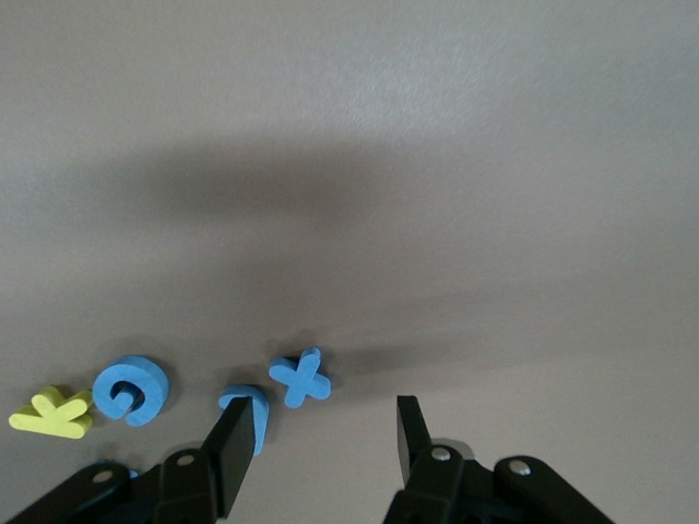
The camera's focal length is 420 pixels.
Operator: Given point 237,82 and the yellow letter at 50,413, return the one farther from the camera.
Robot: the yellow letter at 50,413
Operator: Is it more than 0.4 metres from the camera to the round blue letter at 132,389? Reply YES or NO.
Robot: NO
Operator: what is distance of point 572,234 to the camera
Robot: 18.7 centimetres
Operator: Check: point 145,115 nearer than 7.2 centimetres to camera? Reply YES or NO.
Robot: NO
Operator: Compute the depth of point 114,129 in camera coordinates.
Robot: 16.7 centimetres
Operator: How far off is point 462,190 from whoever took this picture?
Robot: 18.0 centimetres
